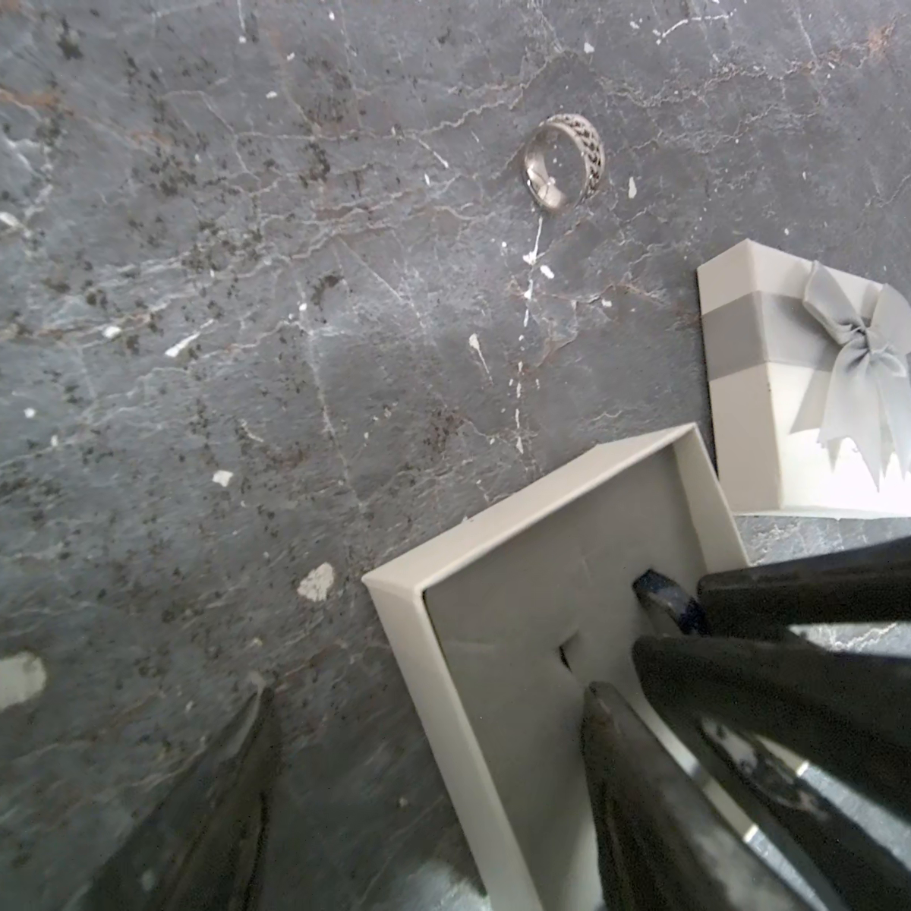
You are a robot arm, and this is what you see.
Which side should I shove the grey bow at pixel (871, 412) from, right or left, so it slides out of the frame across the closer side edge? left
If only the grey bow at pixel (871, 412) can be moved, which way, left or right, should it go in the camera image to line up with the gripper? left
